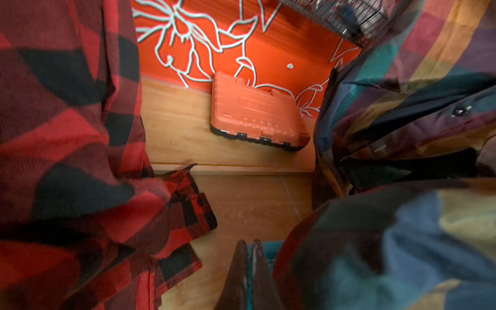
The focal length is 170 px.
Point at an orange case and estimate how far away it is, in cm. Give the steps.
Pixel: (255, 113)
Edge pixels: (211, 101), (307, 130)
Span in pixels = sqrt((307 - 211)^2 + (130 - 101)^2) = 100 px
Actual span ≈ 26.9 cm
Distance = focal length * actual span / span in pixels = 170 * 26.9 / 100 = 45.7 cm
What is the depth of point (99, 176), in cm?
10.3
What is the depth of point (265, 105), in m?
0.482
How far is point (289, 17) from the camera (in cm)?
43.1
